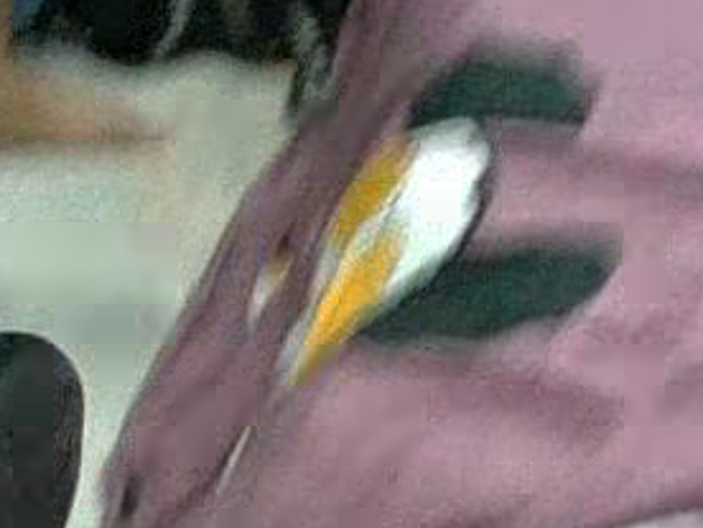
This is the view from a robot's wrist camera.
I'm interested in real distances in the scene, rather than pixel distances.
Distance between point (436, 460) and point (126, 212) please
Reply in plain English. 0.812 m
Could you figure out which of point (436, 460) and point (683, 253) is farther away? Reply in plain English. Point (683, 253) is the more distant one.
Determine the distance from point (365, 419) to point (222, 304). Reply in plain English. Around 0.647 m.
